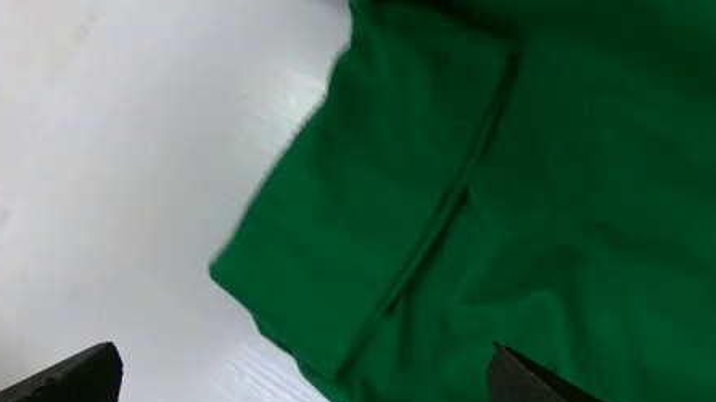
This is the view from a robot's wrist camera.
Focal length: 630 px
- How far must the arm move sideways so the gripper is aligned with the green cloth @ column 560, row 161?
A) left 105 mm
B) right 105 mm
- B)
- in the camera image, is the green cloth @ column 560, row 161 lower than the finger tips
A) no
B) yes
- A)
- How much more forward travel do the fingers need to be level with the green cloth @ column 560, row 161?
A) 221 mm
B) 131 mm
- B)
